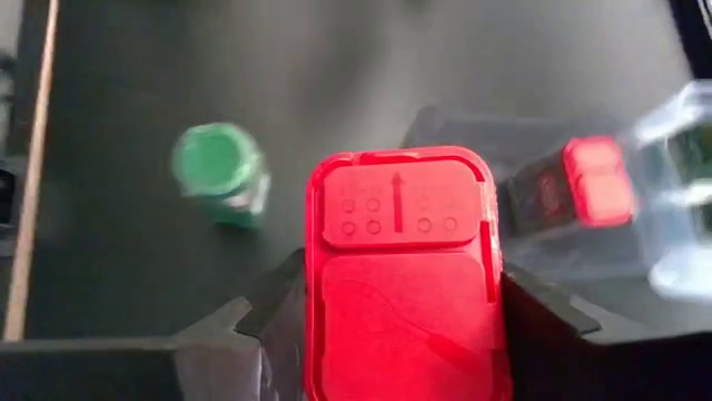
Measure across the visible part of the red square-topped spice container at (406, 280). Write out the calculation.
Actual span ≈ 4.7 cm
Edge pixels: (306, 273), (500, 273)
Span in pixels = 500 − 306 = 194 px
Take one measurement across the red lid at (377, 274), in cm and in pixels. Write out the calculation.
Actual span ≈ 4.7 cm
Edge pixels: (306, 274), (498, 274)
Span in pixels = 498 − 306 = 192 px
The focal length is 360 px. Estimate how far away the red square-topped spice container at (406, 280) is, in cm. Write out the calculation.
Distance from the camera = focal length × actual span ÷ span in pixels = 360 × 4.7 ÷ 194 = 8.7 cm
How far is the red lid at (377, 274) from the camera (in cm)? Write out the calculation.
Distance from the camera = focal length × actual span ÷ span in pixels = 360 × 4.7 ÷ 192 = 8.8 cm
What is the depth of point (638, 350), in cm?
5.1
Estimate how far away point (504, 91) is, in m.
0.405
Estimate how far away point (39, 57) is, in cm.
32.4
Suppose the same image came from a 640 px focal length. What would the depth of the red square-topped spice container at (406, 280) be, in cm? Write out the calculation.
Distance from the camera = focal length × actual span ÷ span in pixels = 640 × 4.7 ÷ 194 = 15.5 cm
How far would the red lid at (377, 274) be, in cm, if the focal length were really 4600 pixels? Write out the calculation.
Distance from the camera = focal length × actual span ÷ span in pixels = 4600 × 4.7 ÷ 192 = 112.6 cm
